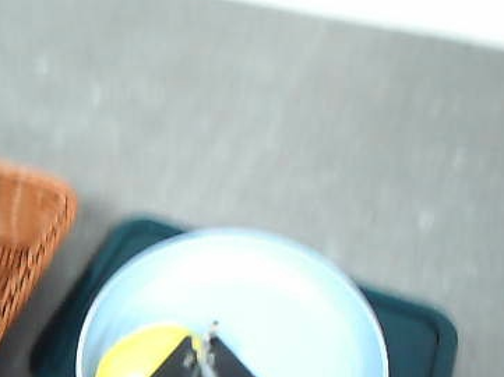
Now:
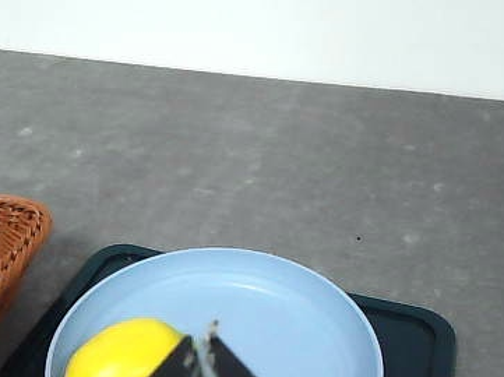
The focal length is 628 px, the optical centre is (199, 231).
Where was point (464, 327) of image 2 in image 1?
[467, 326]
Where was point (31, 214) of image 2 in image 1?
[57, 197]
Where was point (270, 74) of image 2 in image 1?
[296, 5]
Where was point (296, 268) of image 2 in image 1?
[313, 261]
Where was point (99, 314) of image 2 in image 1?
[124, 301]
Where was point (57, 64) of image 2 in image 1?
out of view
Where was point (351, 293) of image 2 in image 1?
[362, 288]
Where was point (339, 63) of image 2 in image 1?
[371, 0]
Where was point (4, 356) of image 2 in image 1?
[35, 334]
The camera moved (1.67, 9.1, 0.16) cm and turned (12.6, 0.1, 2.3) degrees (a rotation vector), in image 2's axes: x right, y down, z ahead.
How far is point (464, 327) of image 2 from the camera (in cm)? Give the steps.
Same point in image 1: (467, 326)
Lens distortion: small
Without the rotation = (467, 326) rotated by (-12.6, -0.1, -2.3) degrees = (488, 463)
Disparity in y = 463 - 327 = 136 px
Pixels from centre = 463 - 231 = 232 px
Depth = (focal length · move down - pixels from centre · move ahead) / disparity = (628 · 9.1 - 232 · 0.16) / 136 = (5714.8 - 37.12) / 136 = 5677.68 / 136 = 41.7 cm
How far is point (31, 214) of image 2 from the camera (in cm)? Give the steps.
Same point in image 1: (57, 197)
Lens distortion: small
Without the rotation = (57, 197) rotated by (-12.6, -0.1, -2.3) degrees = (55, 342)
Disparity in y = 342 - 214 = 128 px
Pixels from centre = 342 - 231 = 111 px
Depth = (focal length · move down - pixels from centre · move ahead) / disparity = (628 · 9.1 - 111 · 0.16) / 128 = (5714.8 - 17.76) / 128 = 5697.04 / 128 = 44.5 cm
